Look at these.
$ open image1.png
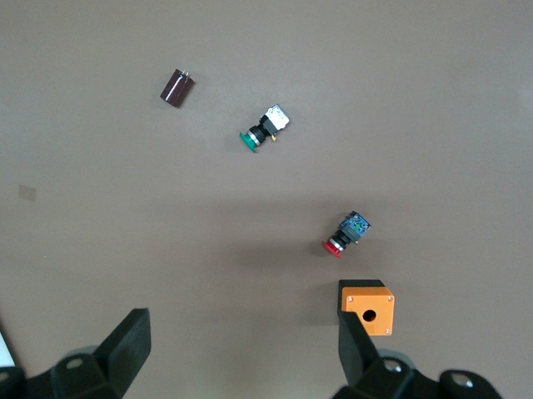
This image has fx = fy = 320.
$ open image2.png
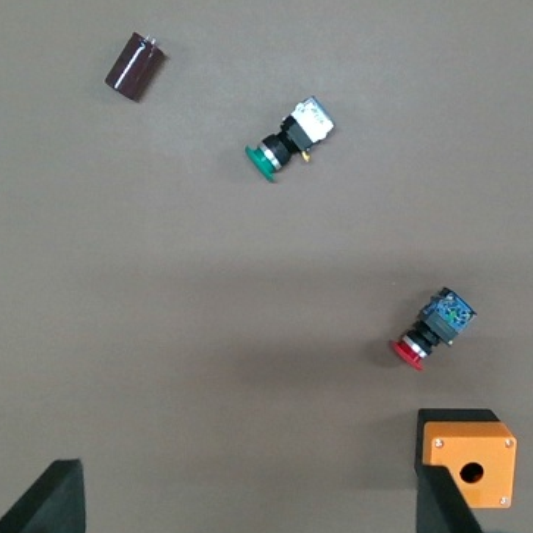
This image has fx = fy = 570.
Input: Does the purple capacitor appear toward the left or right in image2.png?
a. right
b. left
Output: b
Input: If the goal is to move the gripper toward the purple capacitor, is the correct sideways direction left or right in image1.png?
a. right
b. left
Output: b
